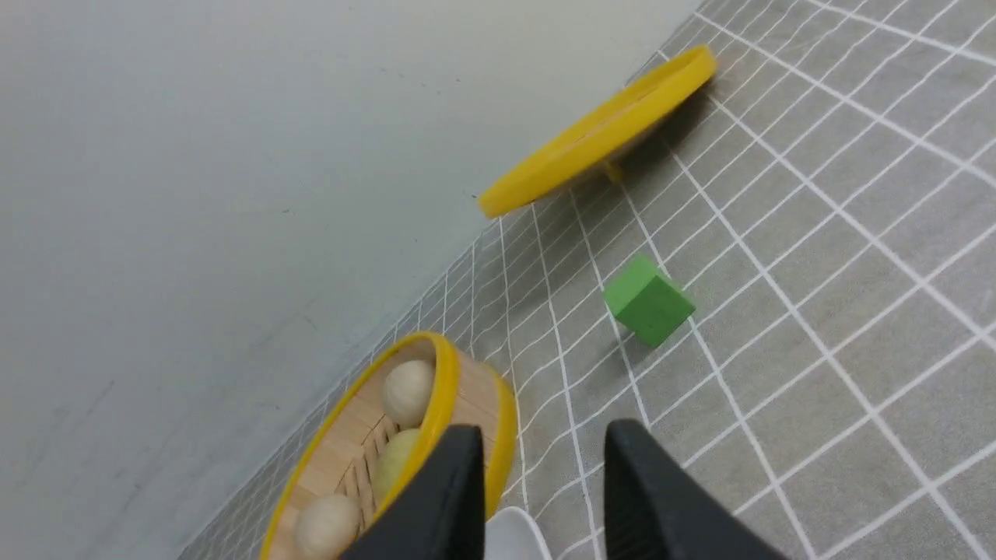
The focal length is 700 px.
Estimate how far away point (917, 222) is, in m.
0.310
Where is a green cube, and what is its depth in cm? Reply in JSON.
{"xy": [651, 308], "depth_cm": 39.7}
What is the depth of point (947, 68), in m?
0.354
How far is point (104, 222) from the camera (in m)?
0.795
